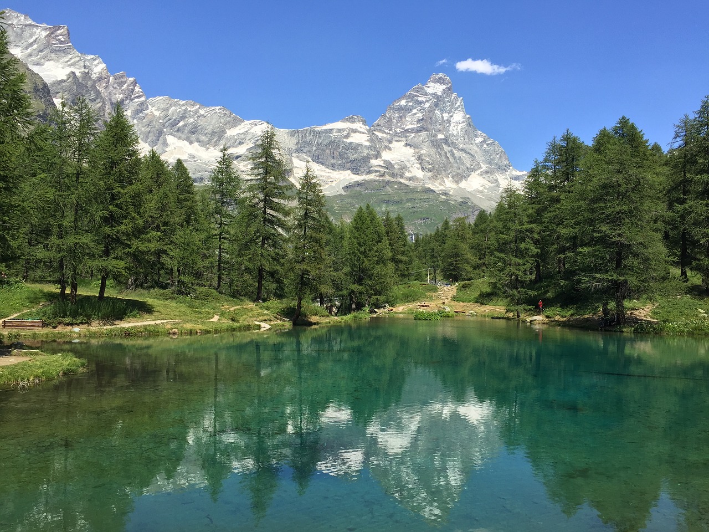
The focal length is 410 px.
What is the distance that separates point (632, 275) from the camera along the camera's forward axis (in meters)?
37.1

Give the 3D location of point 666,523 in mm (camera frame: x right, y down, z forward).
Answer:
(5832, 4826, 7750)

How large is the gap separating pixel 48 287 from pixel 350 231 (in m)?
39.3

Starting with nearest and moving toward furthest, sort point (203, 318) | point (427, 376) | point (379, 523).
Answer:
1. point (379, 523)
2. point (427, 376)
3. point (203, 318)

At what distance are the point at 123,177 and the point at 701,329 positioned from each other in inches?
2007

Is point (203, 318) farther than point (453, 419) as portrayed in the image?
Yes

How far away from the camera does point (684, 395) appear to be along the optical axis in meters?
17.0

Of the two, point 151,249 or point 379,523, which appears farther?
point 151,249

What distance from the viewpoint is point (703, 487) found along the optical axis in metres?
9.24

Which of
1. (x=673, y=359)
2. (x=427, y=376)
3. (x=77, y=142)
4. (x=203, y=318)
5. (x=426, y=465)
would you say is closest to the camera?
(x=426, y=465)

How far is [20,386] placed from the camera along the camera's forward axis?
52.3 ft

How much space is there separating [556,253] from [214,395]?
47.3 m

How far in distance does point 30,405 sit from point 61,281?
21.9m

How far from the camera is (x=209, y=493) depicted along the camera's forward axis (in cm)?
882

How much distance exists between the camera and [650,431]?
12.9m

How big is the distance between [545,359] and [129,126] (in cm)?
3972

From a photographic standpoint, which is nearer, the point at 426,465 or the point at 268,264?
the point at 426,465

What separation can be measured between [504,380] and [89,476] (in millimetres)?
17170

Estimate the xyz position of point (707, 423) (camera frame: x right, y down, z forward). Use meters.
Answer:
(11.64, 5.19, 13.67)

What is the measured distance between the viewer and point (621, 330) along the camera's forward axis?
37938 millimetres

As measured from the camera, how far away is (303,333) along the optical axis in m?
37.1

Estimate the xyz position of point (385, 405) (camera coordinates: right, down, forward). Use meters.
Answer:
(1.18, 5.28, 15.62)

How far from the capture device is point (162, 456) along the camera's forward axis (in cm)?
1045
